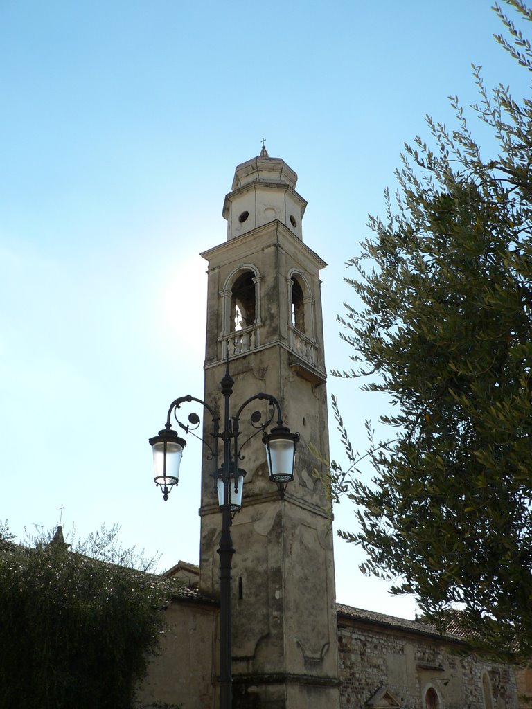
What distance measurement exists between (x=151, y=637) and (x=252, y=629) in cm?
335

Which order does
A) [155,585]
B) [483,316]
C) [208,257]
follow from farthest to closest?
1. [208,257]
2. [155,585]
3. [483,316]

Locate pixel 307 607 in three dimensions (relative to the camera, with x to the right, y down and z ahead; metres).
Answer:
(0.92, 5.62, 14.65)

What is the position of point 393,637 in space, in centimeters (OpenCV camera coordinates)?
(355, 790, 1842)

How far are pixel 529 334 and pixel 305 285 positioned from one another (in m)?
13.1

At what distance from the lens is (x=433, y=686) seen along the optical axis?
19.7m

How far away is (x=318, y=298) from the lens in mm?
19172

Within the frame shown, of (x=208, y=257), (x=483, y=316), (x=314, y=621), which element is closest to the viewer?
(x=483, y=316)

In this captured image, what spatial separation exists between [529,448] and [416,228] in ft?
10.9

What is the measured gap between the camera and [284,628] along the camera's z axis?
13.7 meters

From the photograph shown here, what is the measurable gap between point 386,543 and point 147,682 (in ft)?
26.1

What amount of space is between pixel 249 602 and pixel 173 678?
2284 mm

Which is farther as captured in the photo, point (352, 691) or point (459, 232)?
point (352, 691)

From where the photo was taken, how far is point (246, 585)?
14.6 m

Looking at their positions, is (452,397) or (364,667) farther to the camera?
(364,667)

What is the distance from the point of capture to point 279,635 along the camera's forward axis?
44.9ft

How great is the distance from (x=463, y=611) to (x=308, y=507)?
31.6 ft

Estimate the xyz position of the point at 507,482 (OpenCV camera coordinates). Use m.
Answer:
(2.10, 1.11, 5.74)

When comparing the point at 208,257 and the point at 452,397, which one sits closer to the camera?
the point at 452,397

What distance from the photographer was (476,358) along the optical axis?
6184mm

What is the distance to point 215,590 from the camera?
1494 cm

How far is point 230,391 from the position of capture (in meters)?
8.19

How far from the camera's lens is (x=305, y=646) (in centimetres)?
1417
